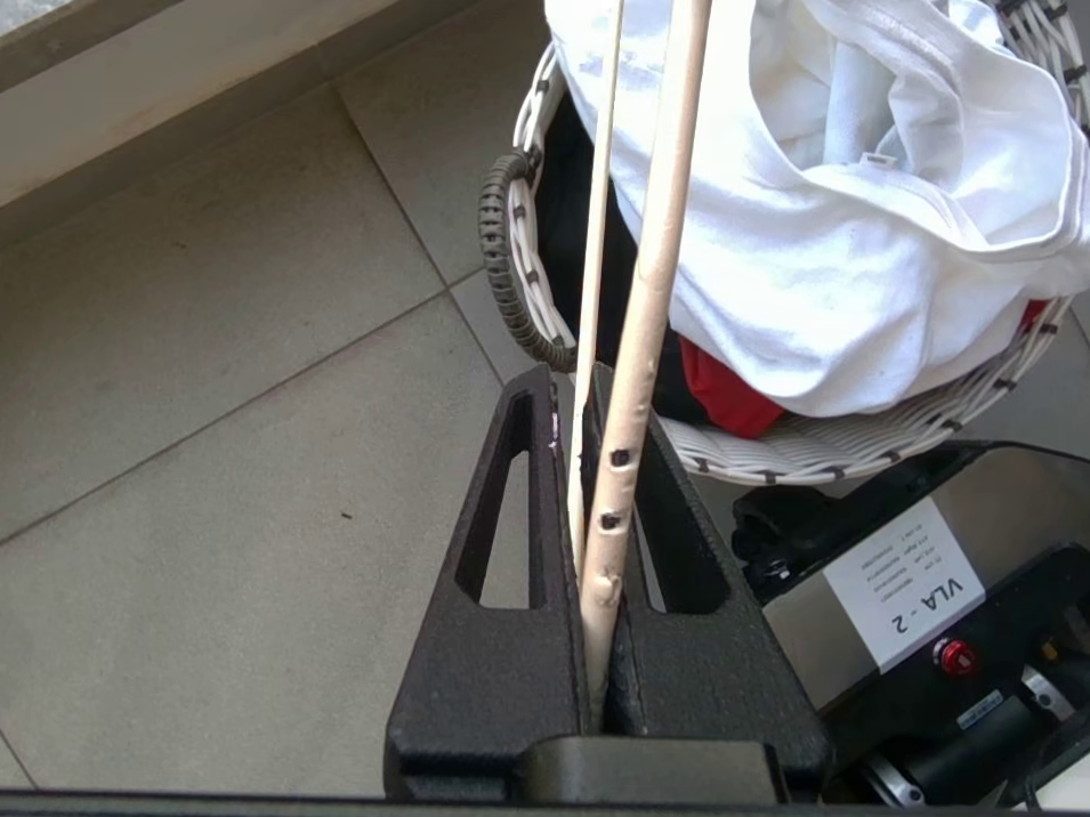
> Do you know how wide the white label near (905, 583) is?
Close to 10.5 cm.
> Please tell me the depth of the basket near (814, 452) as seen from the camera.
Its depth is about 49.4 cm.
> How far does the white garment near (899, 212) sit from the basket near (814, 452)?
Somewhere around 17.2 cm.
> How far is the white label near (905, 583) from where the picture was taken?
Maybe 57.2 cm.
